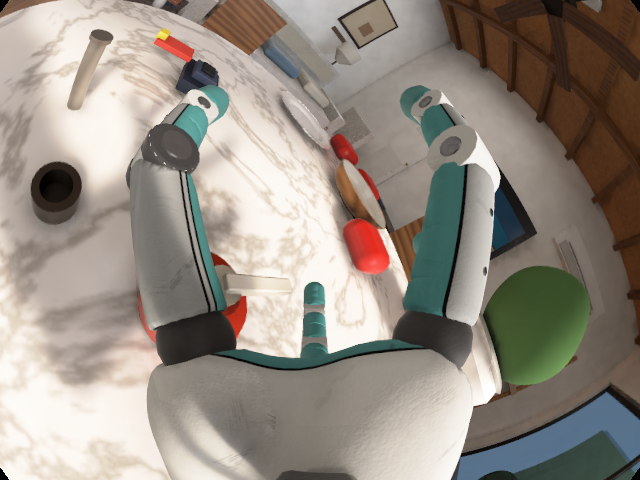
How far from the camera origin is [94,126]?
145 mm

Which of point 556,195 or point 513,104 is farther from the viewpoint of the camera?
point 513,104

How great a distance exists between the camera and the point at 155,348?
0.453ft

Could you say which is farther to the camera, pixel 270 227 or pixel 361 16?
pixel 361 16

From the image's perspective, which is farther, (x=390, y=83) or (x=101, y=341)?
(x=390, y=83)

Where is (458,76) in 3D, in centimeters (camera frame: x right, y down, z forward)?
(244.5, -288.7, 296.8)

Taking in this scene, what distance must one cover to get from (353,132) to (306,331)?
361.5 cm

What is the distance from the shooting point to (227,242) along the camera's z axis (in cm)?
25.8

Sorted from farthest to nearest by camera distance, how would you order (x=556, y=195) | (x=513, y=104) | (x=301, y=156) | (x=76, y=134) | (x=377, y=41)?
(x=377, y=41), (x=513, y=104), (x=556, y=195), (x=301, y=156), (x=76, y=134)

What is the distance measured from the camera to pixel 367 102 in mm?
3932

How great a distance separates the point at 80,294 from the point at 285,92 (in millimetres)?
847

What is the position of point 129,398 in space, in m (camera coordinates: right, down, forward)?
(-0.133, 0.111, 0.100)

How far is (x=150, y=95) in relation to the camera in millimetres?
227

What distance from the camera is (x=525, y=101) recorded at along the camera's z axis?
227.3 centimetres

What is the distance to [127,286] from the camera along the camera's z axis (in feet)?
0.461

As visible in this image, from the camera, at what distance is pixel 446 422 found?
0.083 ft

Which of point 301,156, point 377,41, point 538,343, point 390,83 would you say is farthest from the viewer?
point 390,83

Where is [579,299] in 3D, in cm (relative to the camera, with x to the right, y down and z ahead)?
(56.9, 13.1, 27.9)

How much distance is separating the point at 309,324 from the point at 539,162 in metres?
3.843

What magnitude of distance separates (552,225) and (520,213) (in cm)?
54.6

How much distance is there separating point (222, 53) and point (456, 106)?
3.874 metres

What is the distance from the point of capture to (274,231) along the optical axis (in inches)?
13.62

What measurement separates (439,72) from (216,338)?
16.146 feet
